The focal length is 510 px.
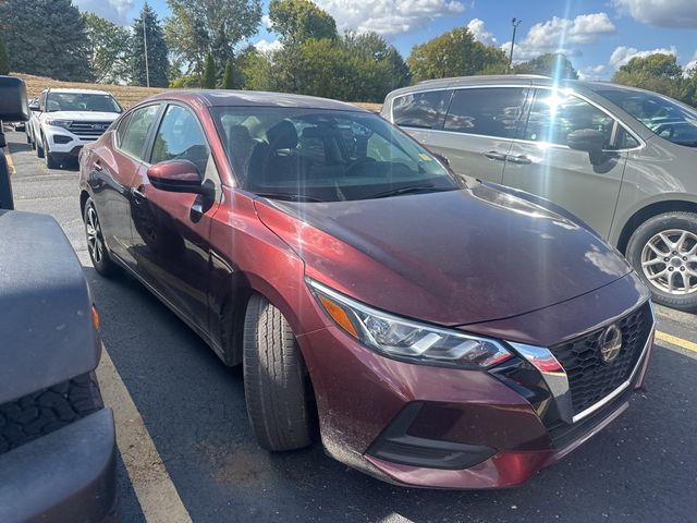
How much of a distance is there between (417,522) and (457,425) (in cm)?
54

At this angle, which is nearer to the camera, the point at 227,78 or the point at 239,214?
the point at 239,214

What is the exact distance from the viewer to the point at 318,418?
83.0 inches

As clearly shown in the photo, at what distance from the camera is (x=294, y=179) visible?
270 centimetres

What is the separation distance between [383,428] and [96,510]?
91 centimetres

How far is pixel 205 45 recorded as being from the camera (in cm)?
6078

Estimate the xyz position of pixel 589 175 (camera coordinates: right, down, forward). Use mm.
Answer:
(2085, -739, 4406)

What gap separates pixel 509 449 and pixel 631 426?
4.00 ft

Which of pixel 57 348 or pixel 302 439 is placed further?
pixel 302 439

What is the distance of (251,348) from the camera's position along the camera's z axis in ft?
7.14

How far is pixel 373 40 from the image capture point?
70.9 m

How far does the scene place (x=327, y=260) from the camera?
77.0 inches

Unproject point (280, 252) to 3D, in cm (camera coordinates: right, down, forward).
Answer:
(-28, -4, 209)

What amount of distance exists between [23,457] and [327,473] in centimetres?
137

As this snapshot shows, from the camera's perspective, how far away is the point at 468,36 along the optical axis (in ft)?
238

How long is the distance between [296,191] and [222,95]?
1.08 meters

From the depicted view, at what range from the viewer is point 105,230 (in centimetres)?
401

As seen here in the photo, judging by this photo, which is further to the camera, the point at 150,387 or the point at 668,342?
the point at 668,342

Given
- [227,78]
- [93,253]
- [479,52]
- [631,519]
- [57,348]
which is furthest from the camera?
[479,52]

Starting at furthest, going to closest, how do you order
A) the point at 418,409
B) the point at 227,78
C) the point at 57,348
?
the point at 227,78, the point at 418,409, the point at 57,348

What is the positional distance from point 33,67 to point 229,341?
5427 cm

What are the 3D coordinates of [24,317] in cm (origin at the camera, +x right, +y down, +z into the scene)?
(-75, 13, 118)

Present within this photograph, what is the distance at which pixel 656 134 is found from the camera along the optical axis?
4203mm
